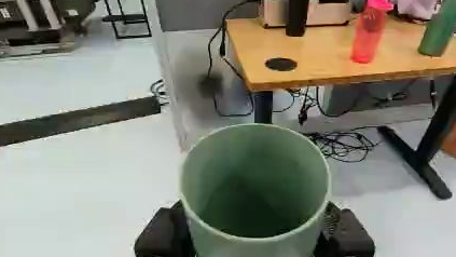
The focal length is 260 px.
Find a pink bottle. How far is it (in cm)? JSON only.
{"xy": [372, 18], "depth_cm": 67.0}
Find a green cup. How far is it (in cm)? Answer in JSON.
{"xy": [254, 180], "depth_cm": 17.1}
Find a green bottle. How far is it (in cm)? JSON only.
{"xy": [439, 31], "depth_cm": 74.6}
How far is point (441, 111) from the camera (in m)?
1.150
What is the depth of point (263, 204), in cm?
18.2
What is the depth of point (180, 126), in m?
1.357
